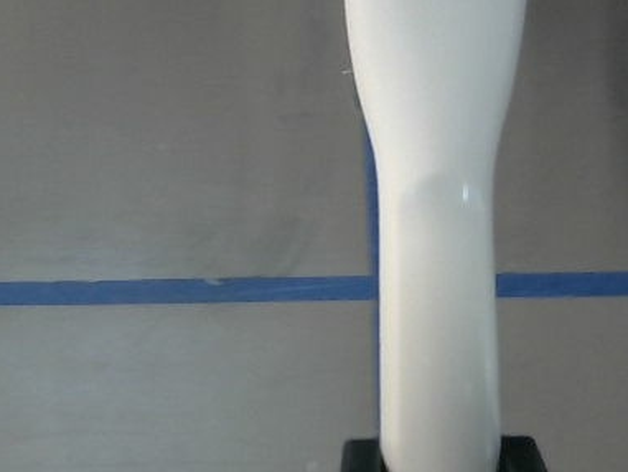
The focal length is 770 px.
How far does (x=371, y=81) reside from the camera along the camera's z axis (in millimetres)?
159

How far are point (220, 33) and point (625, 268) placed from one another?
18.0 centimetres

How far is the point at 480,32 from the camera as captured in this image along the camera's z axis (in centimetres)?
15.1

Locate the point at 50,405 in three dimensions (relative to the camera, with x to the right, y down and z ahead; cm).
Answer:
(-10.8, 6.9, 32.7)

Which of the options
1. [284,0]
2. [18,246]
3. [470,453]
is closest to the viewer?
[470,453]

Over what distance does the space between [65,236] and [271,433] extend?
0.114 meters

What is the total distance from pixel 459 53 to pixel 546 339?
0.577 feet

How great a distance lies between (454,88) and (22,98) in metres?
0.214

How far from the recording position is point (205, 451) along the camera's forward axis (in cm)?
32.1

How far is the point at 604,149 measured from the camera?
28.2 cm

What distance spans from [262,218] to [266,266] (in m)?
0.019

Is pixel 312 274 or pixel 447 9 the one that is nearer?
pixel 447 9

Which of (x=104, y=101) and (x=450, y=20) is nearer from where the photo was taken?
(x=450, y=20)

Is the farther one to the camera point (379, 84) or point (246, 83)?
point (246, 83)

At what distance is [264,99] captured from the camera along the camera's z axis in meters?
0.297

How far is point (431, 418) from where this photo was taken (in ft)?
0.474

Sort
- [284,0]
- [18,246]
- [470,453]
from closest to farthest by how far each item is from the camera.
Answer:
[470,453] → [284,0] → [18,246]

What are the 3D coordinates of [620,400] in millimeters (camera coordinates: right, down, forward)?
(121, 65, 295)

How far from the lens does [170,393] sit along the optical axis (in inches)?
12.58

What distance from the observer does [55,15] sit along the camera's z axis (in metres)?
0.303

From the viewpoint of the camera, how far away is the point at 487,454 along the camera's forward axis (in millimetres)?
146

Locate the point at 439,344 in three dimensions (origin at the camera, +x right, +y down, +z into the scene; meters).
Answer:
(0.024, 0.021, 0.146)

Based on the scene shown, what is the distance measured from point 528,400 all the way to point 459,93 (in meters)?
0.185
